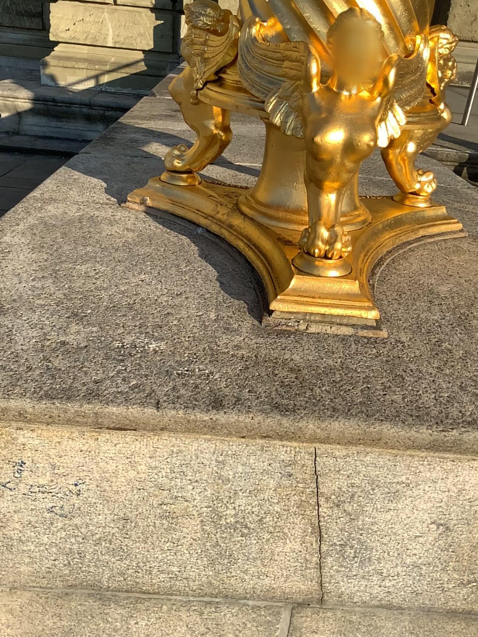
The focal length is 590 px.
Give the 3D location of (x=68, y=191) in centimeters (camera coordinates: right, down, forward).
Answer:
(-46, -34, 160)

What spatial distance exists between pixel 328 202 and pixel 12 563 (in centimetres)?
90

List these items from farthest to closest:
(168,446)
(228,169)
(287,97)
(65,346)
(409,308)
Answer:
(228,169) > (409,308) > (287,97) > (168,446) > (65,346)

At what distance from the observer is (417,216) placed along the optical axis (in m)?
1.54

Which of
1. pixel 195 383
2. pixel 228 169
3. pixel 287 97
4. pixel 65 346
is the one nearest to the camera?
pixel 195 383

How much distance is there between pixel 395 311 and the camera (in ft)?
3.67

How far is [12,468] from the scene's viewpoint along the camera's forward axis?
1018 mm

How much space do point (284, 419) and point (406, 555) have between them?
0.50 meters

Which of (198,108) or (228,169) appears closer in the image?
(198,108)

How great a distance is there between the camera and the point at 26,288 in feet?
3.52

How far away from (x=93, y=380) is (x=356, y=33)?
0.67 meters

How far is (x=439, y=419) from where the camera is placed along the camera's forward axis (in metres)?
0.83

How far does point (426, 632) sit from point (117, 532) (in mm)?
673

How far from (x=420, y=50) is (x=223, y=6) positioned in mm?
434

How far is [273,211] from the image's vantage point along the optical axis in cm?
129

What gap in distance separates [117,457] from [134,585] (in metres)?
0.31

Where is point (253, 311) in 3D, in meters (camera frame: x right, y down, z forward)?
(0.03, -0.01, 1.08)

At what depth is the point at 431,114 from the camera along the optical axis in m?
1.20

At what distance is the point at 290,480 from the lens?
1.02 metres

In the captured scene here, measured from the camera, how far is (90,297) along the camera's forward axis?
3.49ft

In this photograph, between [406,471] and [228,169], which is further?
[228,169]

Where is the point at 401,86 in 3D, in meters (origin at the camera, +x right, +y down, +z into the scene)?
(0.31, -0.44, 1.11)

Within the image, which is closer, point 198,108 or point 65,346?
point 65,346
